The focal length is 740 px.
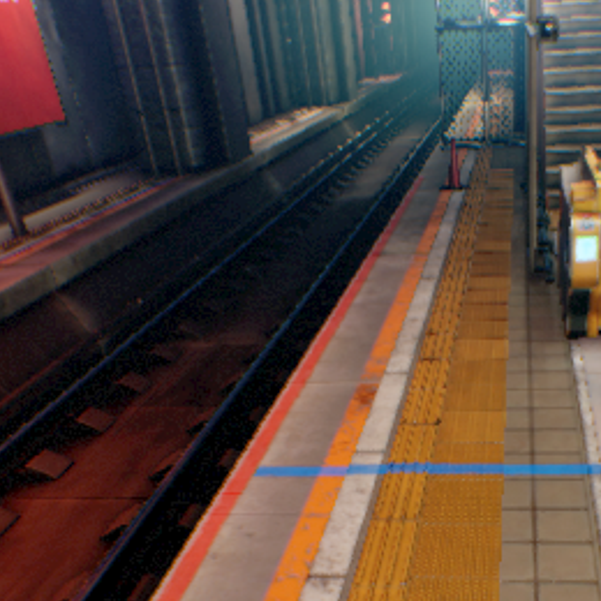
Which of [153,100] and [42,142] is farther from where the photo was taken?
[153,100]

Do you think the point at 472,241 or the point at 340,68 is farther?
the point at 340,68

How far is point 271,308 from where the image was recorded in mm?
12597

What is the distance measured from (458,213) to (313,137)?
1403 cm

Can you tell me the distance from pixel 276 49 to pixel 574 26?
16676 mm

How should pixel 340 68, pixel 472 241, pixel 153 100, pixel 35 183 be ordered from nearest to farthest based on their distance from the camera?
1. pixel 472 241
2. pixel 35 183
3. pixel 153 100
4. pixel 340 68

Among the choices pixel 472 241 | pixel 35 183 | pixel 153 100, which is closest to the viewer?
pixel 472 241

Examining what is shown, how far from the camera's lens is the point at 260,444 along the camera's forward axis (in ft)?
18.3

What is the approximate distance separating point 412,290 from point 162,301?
6.24 m

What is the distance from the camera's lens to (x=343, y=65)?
102ft

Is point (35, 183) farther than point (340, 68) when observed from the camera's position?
No

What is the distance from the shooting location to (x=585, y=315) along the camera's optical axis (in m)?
6.55

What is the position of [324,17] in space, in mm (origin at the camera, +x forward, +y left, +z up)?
(30074, -1308, 9886)

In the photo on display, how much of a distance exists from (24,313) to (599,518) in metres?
8.78

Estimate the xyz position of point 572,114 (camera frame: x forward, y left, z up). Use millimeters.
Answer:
(12224, -4462, 2941)

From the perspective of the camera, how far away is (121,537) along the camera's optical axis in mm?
6209

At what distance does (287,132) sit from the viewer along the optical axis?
2419cm

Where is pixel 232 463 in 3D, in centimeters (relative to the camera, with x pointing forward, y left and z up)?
(760, 65, -169)

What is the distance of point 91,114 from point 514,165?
9.28m

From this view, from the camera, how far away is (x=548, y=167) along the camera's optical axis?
11812mm

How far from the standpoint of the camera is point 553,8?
13725 mm

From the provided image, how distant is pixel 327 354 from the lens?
7.11 metres

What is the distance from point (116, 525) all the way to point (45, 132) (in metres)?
11.6
